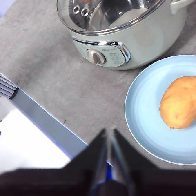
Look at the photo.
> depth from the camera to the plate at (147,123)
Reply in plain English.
About 0.346 m.
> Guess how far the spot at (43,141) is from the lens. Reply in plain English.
0.427 m or so.
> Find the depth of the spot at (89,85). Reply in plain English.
The camera is 0.443 m from the spot at (89,85).
